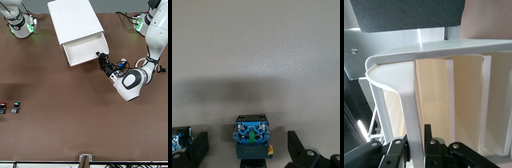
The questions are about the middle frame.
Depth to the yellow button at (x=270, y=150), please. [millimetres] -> 146
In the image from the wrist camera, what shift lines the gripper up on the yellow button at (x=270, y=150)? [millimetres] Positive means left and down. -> [-25, 10]
